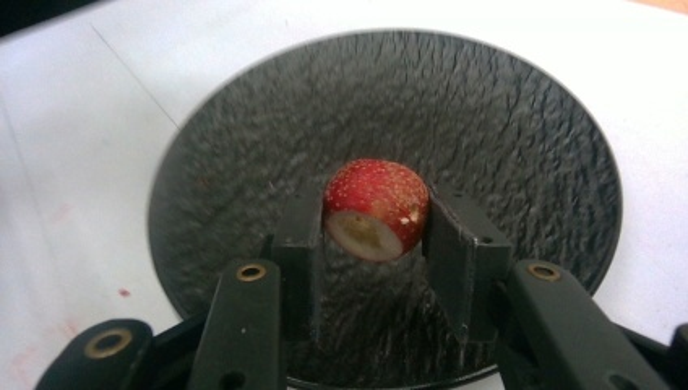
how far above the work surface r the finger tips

5.0 centimetres

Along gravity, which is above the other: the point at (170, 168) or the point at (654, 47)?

the point at (170, 168)

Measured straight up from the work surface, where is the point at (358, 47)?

2.2 centimetres

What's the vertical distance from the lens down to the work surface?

14.4 centimetres

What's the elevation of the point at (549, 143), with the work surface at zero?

1.9 centimetres

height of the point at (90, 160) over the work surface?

0.0 centimetres

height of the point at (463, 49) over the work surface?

2.2 centimetres

